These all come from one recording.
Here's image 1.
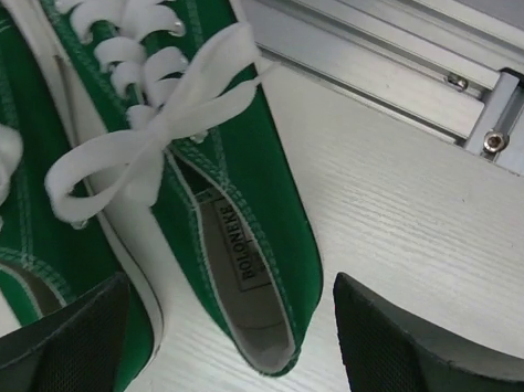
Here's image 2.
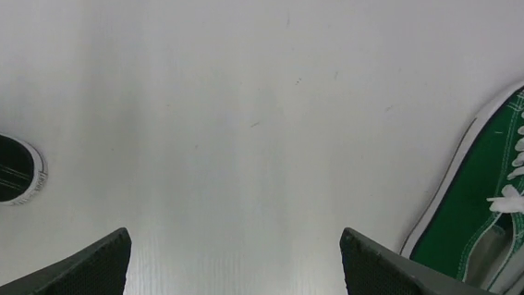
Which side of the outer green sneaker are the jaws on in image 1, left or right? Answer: right
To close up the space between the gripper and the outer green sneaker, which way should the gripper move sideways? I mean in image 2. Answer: right
